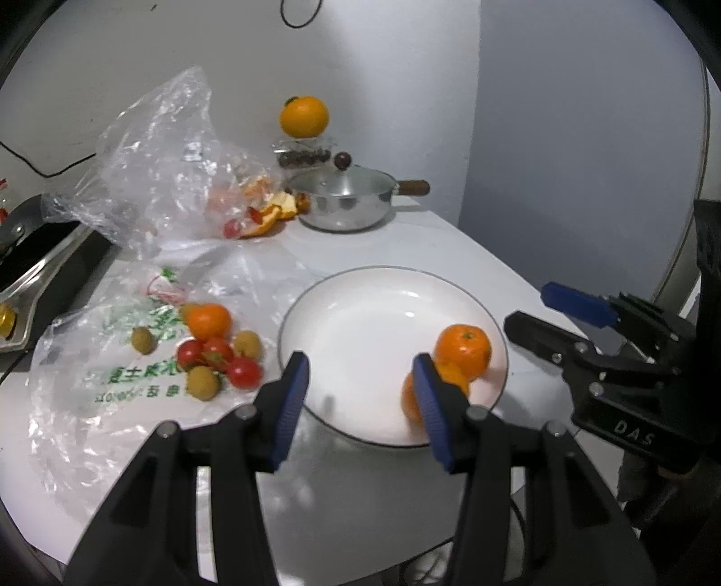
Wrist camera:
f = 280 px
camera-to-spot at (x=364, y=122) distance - 23.2 inches
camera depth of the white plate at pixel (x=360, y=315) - 9.8 inches
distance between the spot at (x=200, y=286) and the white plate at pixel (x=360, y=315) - 6.5 inches
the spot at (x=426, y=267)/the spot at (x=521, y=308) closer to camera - the spot at (x=521, y=308)
